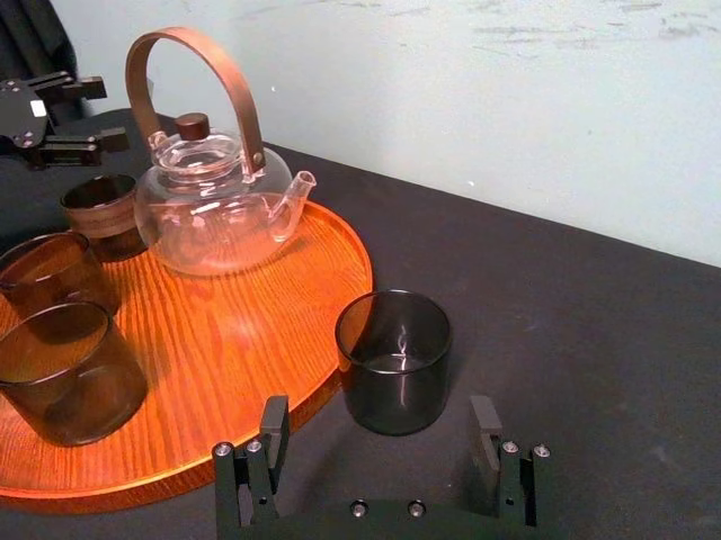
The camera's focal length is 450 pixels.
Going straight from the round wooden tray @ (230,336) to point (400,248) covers 177 millimetres.
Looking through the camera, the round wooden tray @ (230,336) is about 333 millimetres away.
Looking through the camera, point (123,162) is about 614 millimetres away.
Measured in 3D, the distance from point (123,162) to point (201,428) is 486 millimetres.
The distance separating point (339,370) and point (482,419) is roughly 119 millimetres.
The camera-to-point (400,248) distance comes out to 421 millimetres.
